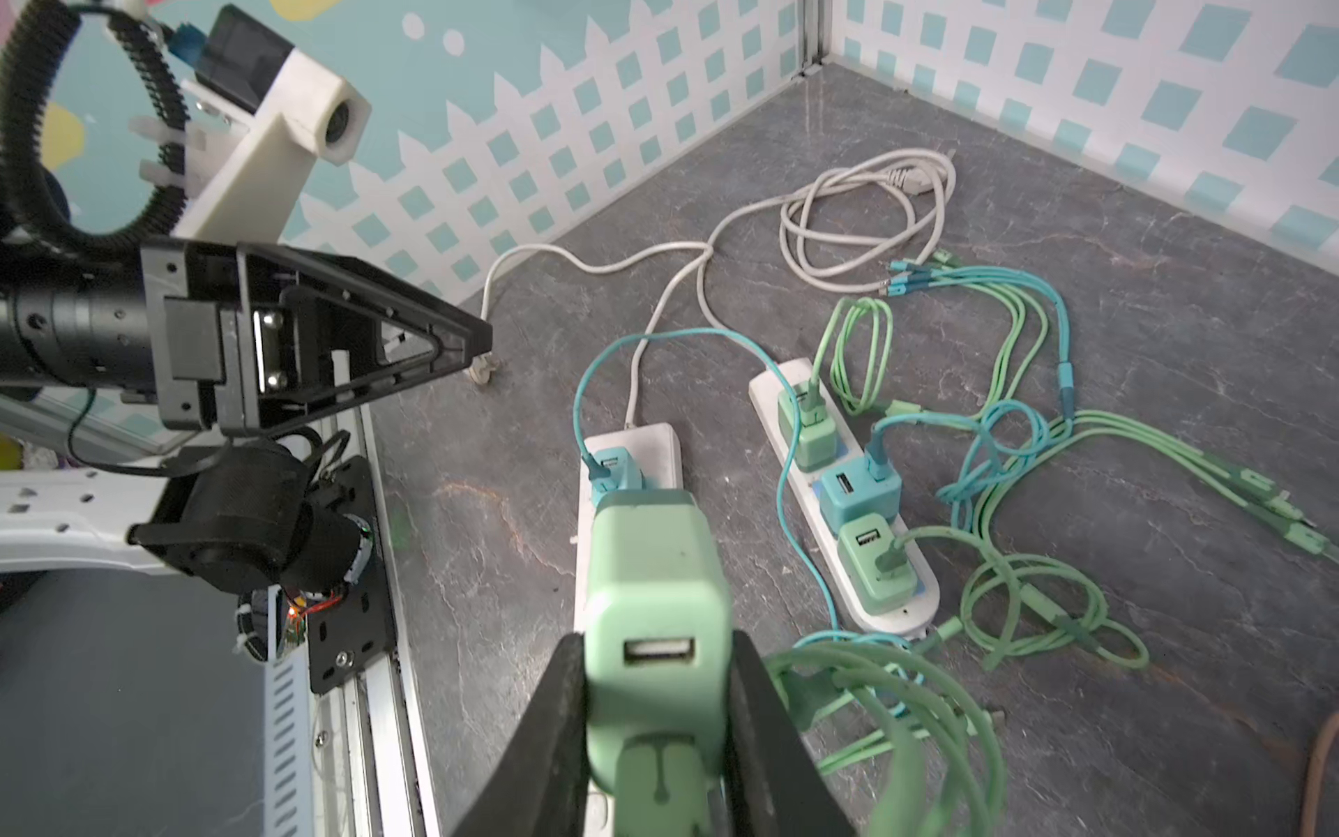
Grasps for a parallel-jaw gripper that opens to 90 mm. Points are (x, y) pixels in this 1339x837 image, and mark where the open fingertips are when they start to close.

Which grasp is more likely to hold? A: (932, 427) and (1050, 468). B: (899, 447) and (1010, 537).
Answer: A

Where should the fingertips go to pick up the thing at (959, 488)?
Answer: [[918, 442], [1061, 442]]

